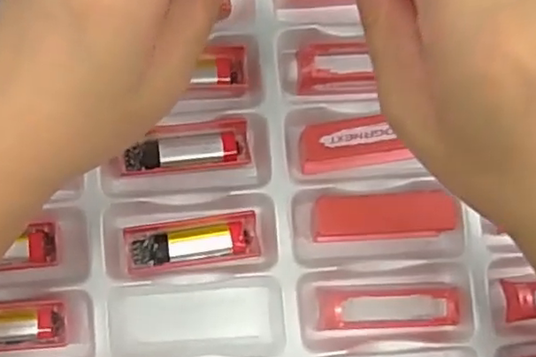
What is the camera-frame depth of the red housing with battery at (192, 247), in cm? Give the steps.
Edges: (126, 253), (256, 234)
True size parallel to the image plane ≈ 7.9 cm
Apparent size = √((256 − 126)² + (253 − 234)²) = 131 px
Focal length ≈ 600 px
Distance = focal length × true size ÷ apparent size = 600 × 7.9 ÷ 131 = 36.2 cm
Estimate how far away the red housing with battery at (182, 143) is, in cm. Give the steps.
Edges: (115, 162), (248, 147)
True size parallel to the image plane ≈ 8.1 cm
Apparent size = √((248 − 115)² + (162 − 147)²) = 134 px
Distance = focal length × true size ÷ apparent size = 600 × 8.1 ÷ 134 = 36.3 cm
